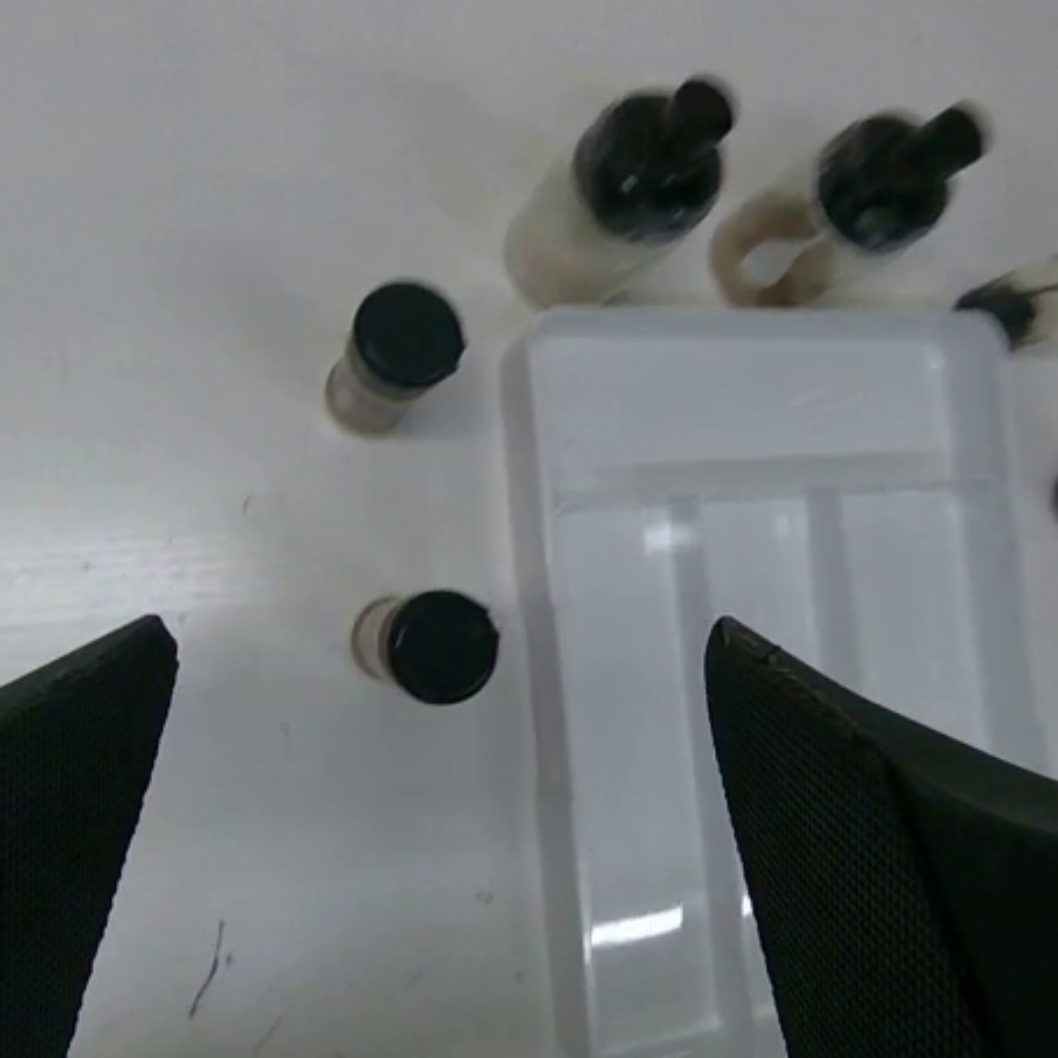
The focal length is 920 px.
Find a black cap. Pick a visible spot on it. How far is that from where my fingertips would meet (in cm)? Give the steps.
Where the fingertips would meet: at (433, 628), depth ~ 14.9 cm
Black cap: at (441, 632), depth ~ 32.2 cm
Ahead = object depth - fingertip depth = 32.2 - 14.9 = 17.3 cm
Right of the fingertips ~ -0.4 cm
Down from the fingertips ~ 2.1 cm
Straight-line distance = sqrt(ahead**2 + right**2 + down**2) = sqrt(17.3**2 + (-0.4)**2 + 2.1**2) = 17.4 cm
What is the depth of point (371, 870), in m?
0.41
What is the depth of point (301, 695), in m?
0.41
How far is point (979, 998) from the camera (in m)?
0.07
